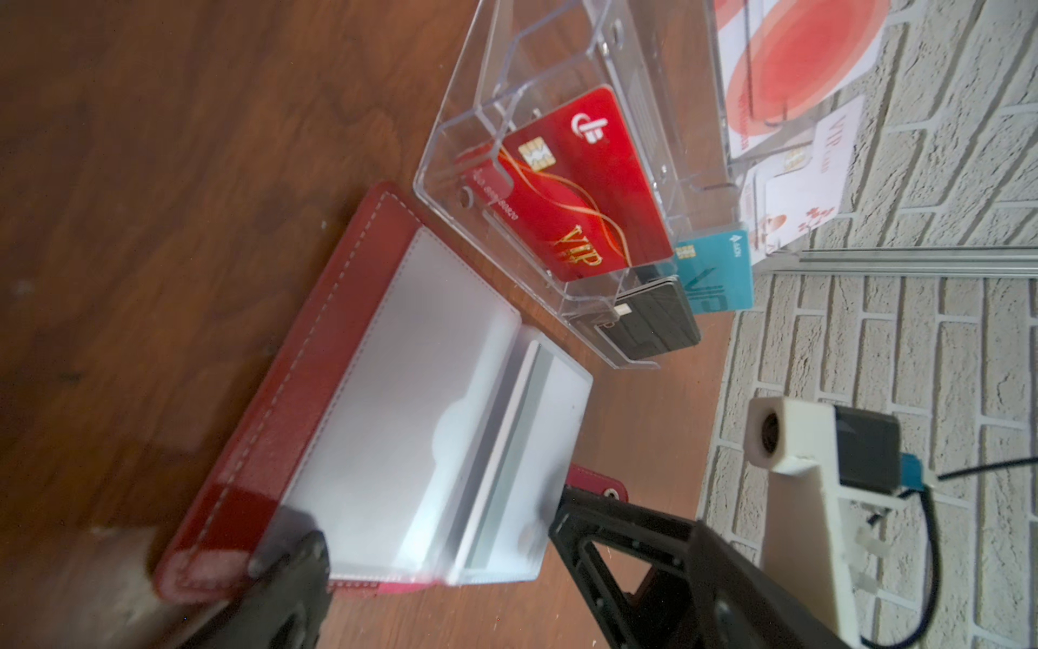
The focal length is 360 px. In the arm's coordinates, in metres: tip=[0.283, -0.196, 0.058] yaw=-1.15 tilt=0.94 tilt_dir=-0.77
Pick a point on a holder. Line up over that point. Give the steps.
Holder: pixel (393, 404)
Going straight down, the gripper lands at: (417, 498)
Error right in the image: about -0.006 m
Error up in the image: about 0.031 m
Image right, in the arm's axes = (cos(yaw), sin(yaw)) = (cos(-1.15), sin(-1.15)) = (0.408, -0.913)
Image up, in the arm's axes = (-sin(yaw), cos(yaw)) = (0.913, 0.408)
Move = error right * image right + error up * image up = -0.006 * (0.408, -0.913) + 0.031 * (0.913, 0.408) = (0.026, 0.018) m
Target = tip + move = (0.283, -0.196) + (0.026, 0.018) = (0.309, -0.178) m
Distance to move = sqrt(0.026^2 + 0.018^2) = 0.032 m
Lined up to begin with (within 0.02 m)? 0.032 >= 0.02, so no
